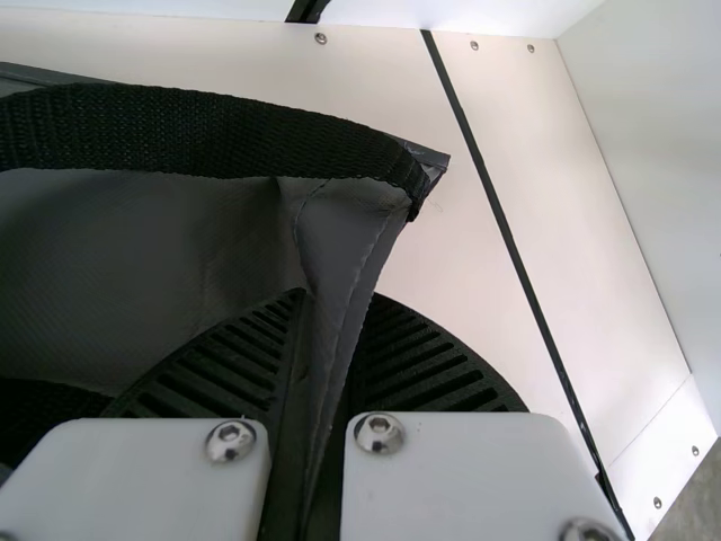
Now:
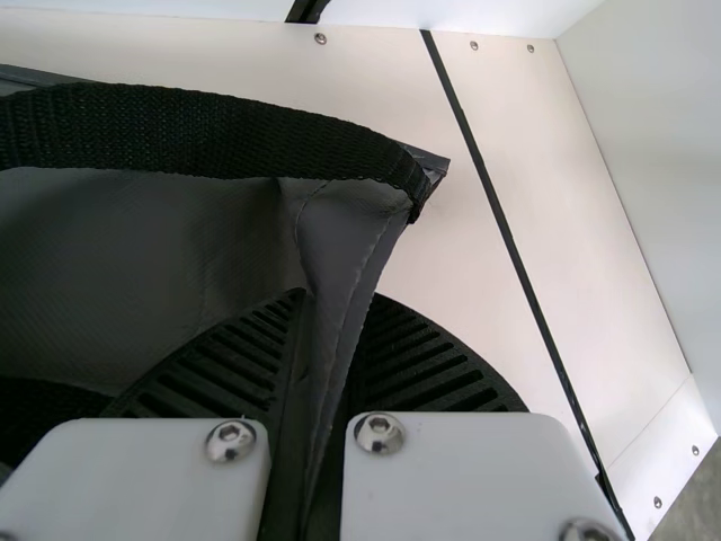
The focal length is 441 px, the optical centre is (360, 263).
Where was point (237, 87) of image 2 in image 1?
[237, 86]
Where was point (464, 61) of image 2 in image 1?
[464, 61]
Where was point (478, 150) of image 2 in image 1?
[477, 149]
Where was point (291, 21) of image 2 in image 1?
[291, 21]
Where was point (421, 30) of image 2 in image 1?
[422, 30]
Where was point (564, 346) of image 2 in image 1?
[564, 346]
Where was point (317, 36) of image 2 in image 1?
[317, 36]
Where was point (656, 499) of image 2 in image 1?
[656, 500]
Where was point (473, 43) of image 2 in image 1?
[474, 43]
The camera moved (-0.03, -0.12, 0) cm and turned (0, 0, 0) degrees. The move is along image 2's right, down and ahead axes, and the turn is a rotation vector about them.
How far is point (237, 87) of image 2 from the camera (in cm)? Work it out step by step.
Same point in image 1: (237, 86)
Lens distortion: small
With the camera's turn undone = (237, 86) rotated by (0, 0, 0) degrees = (237, 86)
Shift in y = 86 - 87 = -1 px, too small to triangulate
Depth: about 40.7 cm
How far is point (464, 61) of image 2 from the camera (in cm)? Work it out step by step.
Same point in image 1: (464, 61)
Lens distortion: small
With the camera's turn undone = (464, 61) rotated by (0, 0, 0) degrees = (464, 61)
Shift in x = 464 - 464 = 0 px, too small to triangulate
Depth: about 59.6 cm
